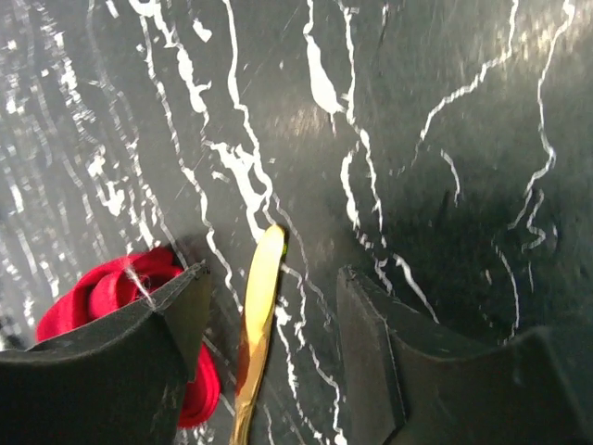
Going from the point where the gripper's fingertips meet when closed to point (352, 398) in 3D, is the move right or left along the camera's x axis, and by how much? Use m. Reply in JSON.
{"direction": "right", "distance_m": 0.025}

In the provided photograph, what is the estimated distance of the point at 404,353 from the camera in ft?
0.223

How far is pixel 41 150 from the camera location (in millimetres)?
315

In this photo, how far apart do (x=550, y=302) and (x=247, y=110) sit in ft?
0.422

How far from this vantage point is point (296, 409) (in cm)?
21.0

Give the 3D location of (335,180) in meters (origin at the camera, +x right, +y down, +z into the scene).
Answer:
(0.015, -0.016, 0.151)

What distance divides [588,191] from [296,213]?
100 mm

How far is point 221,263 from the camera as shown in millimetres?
212

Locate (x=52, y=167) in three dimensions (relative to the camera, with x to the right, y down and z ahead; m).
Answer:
(-0.192, -0.043, 0.311)

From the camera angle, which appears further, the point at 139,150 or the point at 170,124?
the point at 139,150

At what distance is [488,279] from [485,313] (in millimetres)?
12

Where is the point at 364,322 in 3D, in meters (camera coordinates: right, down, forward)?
(0.015, 0.023, 0.091)

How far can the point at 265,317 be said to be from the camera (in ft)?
0.654

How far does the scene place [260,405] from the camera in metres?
0.229

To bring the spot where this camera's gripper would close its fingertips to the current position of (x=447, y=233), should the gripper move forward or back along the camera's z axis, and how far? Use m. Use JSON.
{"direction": "back", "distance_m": 0.018}

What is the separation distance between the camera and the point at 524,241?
0.117 m

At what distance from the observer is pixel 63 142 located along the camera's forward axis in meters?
0.286

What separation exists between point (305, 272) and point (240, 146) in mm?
62

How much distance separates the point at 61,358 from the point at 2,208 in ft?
1.521

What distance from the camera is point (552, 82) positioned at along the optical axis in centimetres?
10.2

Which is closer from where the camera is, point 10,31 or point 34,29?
point 34,29

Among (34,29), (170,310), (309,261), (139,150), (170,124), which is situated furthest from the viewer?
(34,29)

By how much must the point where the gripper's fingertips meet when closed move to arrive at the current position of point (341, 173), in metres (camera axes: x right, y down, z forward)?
(0.026, -0.037, 0.000)

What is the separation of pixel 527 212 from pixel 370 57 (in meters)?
0.067

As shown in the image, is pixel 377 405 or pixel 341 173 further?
pixel 341 173

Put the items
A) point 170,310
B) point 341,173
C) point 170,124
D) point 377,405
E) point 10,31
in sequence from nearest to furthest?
point 377,405
point 170,310
point 341,173
point 170,124
point 10,31

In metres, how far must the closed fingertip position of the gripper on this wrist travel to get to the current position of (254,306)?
0.060
